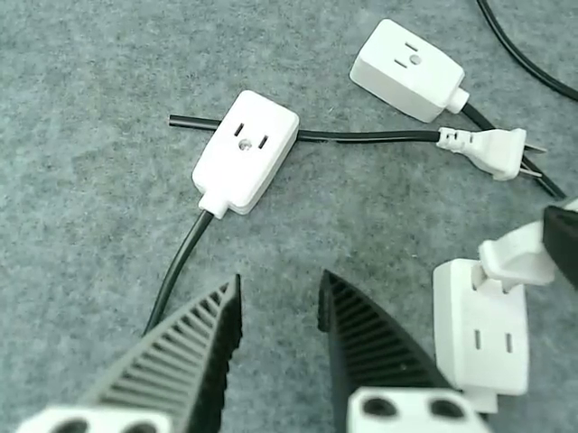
[INFO] length estimate for the white outlet at (480,325): 2.0 inches
